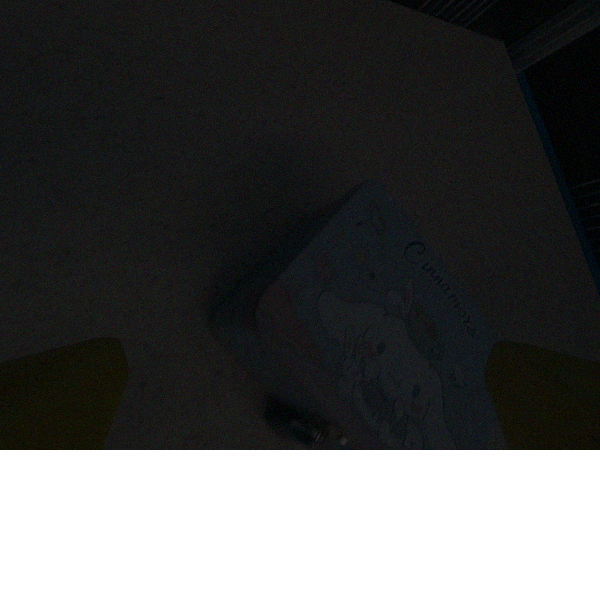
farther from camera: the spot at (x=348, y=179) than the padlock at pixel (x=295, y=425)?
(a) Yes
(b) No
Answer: a
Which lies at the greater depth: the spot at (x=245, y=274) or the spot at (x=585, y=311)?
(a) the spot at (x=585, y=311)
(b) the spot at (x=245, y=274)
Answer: a
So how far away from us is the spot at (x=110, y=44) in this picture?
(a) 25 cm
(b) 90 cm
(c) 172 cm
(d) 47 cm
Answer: a
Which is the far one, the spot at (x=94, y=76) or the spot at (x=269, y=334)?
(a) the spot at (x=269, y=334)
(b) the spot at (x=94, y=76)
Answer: b
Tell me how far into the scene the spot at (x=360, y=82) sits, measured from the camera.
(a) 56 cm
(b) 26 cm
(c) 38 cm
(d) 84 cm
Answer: c
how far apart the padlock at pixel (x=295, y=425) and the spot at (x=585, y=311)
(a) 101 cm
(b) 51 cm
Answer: b
